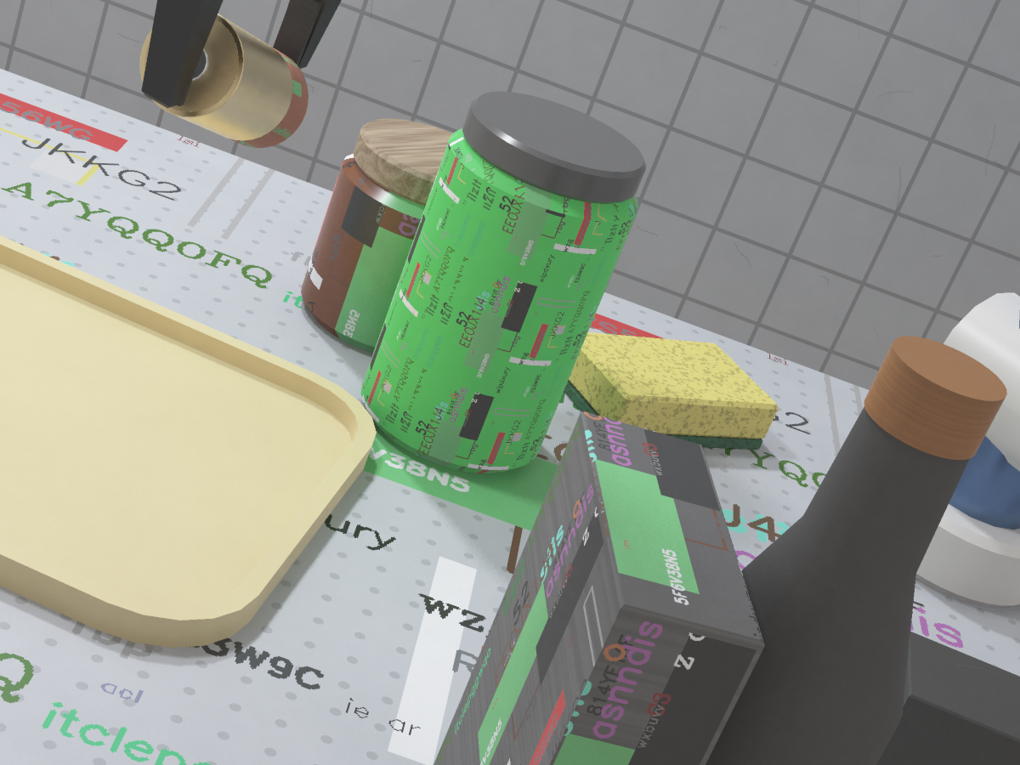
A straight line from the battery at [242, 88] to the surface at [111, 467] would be 30.9 cm long.
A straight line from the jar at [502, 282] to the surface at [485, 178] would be 4.4 cm long.
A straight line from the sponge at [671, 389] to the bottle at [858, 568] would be 44.4 cm long.
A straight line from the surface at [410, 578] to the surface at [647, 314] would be 36.7 cm long.
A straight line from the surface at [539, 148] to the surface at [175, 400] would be 18.6 cm long.
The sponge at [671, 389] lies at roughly 89.6 cm from the camera.
